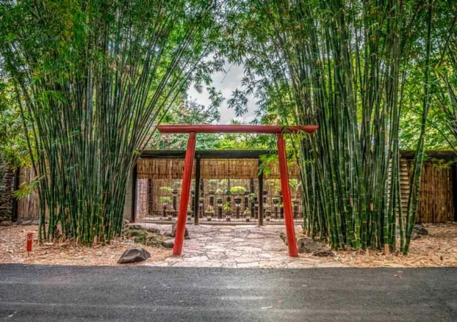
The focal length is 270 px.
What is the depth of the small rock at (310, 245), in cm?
312.9
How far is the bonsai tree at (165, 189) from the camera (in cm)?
614.5
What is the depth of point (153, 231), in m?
4.45
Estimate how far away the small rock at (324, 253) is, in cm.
290.4
